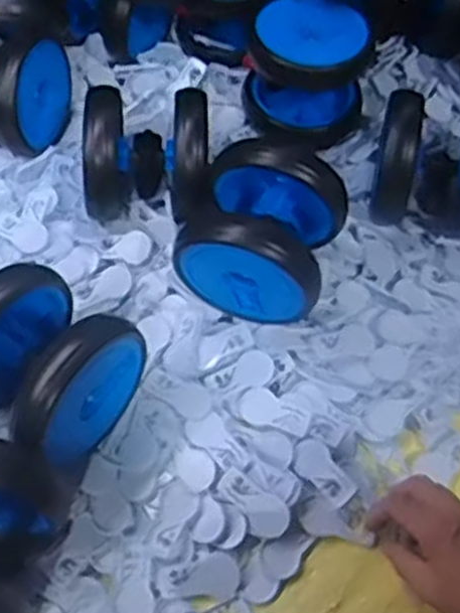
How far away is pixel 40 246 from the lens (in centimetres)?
80.2

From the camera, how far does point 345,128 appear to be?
34.81 inches

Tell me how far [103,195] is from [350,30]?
315 millimetres

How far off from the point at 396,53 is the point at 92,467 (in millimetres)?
589

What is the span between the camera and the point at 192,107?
2.503ft

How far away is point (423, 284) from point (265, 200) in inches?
6.95

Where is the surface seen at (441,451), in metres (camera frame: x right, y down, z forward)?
(0.184, 0.125, 0.727)

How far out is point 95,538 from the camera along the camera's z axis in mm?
679

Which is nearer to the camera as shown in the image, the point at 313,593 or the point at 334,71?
the point at 313,593

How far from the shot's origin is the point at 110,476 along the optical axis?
2.285 ft

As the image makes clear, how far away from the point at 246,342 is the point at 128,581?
225mm

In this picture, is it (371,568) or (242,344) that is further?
(242,344)

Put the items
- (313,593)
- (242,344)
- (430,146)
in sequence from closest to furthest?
(313,593) → (242,344) → (430,146)

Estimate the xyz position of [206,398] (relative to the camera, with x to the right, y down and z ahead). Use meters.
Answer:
(-0.021, 0.081, 0.730)

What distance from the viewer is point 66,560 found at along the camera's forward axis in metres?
0.667

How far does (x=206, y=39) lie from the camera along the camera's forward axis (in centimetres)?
94.0

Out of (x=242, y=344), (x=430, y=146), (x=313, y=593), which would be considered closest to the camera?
(x=313, y=593)

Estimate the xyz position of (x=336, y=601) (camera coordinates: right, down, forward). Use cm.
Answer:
(8.4, 23.1, 67.1)

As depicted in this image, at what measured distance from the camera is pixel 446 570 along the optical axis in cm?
60.7

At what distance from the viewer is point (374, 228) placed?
0.828 metres

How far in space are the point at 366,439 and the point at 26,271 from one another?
33.3 centimetres

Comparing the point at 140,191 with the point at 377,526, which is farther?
the point at 140,191

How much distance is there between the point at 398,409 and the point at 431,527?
0.430 feet
